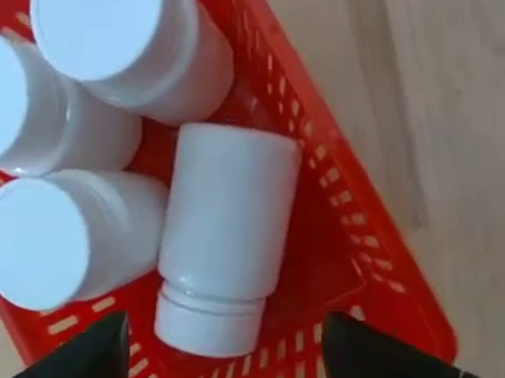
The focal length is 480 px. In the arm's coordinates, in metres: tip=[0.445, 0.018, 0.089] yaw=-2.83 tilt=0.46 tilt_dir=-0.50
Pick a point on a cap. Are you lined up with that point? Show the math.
Cap: at (206, 325)
Where the gripper would land: (277, 294)
Offset right in the picture ≈ -0.014 m
Offset up in the picture ≈ -0.006 m
Picture right, in the arm's axes = (cos(yaw), sin(yaw)) = (cos(-2.83), sin(-2.83)) = (-0.952, -0.307)
Picture up, in the arm's axes = (-sin(yaw), cos(yaw)) = (0.307, -0.952)
Move = offset right × picture right + offset up × picture up = -0.014 × (-0.952, -0.307) + (-0.006) × (0.307, -0.952) = (0.011, 0.010) m
New position = tip + move = (0.445, 0.018) + (0.011, 0.010) = (0.456, 0.028) m
Distance to move = √(0.011² + 0.010²) = 0.015 m
Lined up (within 0.02 m)? 0.015 < 0.02, so yes
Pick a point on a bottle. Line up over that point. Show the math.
Bottle: at (236, 168)
Where the gripper would land: (277, 294)
Offset right in the picture ≈ -0.005 m
Offset up in the picture ≈ 0.041 m
Picture right, in the arm's axes = (cos(yaw), sin(yaw)) = (cos(-2.83), sin(-2.83)) = (-0.952, -0.307)
Picture up, in the arm's axes = (-sin(yaw), cos(yaw)) = (0.307, -0.952)
Move = offset right × picture right + offset up × picture up = -0.005 × (-0.952, -0.307) + 0.041 × (0.307, -0.952) = (0.017, -0.037) m
New position = tip + move = (0.445, 0.018) + (0.017, -0.037) = (0.462, -0.019) m
Distance to move = √(0.017² + (-0.037)²) = 0.041 m
Lined up to begin with (within 0.02 m)? 0.041 ≥ 0.02, so no
